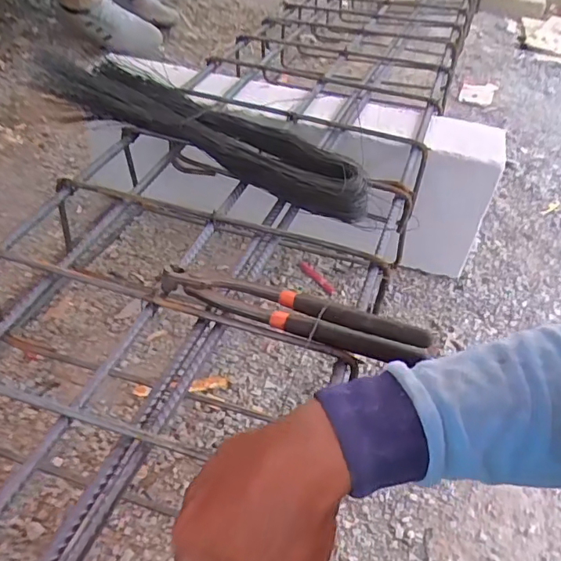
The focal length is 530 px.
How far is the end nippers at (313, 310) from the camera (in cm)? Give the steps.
Edge pixels: (162, 274), (426, 353)
Physical span ≈ 22.3 cm
Apparent span = √((426 - 162)² + (353 - 274)²) = 276 px
Distance = focal length × physical span / apparent span = 530 × 22.3 / 276 = 42.8 cm
